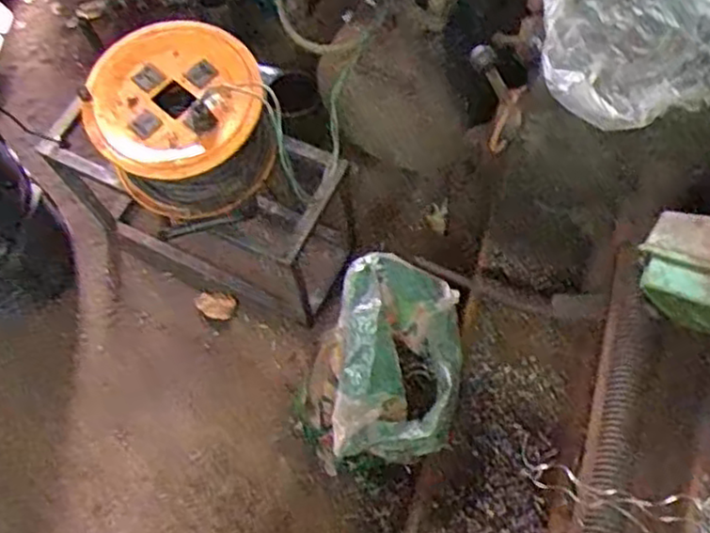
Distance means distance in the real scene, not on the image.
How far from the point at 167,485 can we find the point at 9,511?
311 mm

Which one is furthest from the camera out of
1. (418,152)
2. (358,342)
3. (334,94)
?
(418,152)

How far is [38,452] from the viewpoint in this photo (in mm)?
1420

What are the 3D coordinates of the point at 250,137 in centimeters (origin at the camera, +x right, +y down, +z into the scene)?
(-15.7, -19.4, 108.3)

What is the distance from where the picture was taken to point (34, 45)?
1.84 meters

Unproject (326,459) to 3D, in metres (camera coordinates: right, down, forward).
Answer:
(-0.053, 0.364, 1.362)

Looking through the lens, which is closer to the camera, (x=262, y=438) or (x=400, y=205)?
(x=262, y=438)

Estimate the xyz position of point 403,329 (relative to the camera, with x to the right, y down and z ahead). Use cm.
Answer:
(7.4, 9.5, 109.3)

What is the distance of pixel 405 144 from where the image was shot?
4.738 ft

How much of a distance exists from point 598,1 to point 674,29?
0.292 ft

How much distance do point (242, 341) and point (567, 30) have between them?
2.963ft

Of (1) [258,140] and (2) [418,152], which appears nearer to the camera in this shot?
(1) [258,140]

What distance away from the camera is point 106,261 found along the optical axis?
1.50m

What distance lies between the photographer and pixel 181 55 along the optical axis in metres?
1.14

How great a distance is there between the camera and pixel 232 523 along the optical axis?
1344mm

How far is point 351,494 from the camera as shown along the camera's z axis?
1.33 meters

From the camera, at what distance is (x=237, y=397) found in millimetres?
1425

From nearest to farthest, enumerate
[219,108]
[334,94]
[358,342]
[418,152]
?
1. [358,342]
2. [219,108]
3. [334,94]
4. [418,152]

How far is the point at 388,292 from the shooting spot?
107.2 centimetres

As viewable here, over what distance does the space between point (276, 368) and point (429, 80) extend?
62.7 cm

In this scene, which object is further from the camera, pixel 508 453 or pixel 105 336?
pixel 105 336

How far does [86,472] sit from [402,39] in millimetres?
998

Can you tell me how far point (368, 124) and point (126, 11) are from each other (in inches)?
30.40
